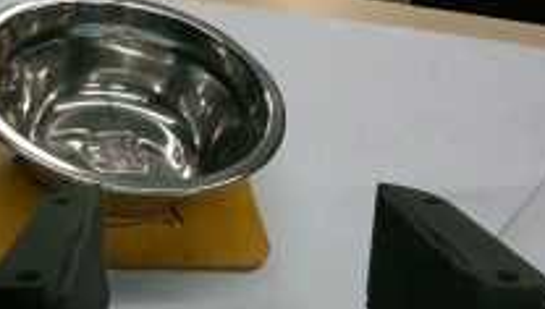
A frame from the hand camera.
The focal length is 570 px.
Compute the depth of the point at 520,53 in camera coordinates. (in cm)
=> 53.6
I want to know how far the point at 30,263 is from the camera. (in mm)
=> 69
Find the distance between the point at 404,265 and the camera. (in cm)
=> 9.4
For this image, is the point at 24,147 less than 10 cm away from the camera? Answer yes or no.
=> no
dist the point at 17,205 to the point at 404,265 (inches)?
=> 7.3
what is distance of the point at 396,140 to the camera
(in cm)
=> 36.7
